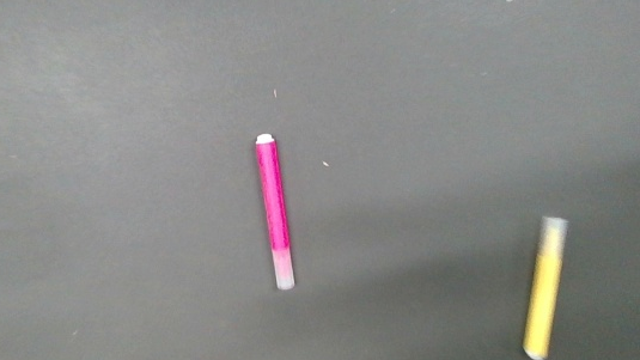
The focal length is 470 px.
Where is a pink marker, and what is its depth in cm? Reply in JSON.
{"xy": [266, 144], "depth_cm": 38.6}
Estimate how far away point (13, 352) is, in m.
0.430
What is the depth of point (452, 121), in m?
0.392
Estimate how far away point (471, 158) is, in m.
0.399
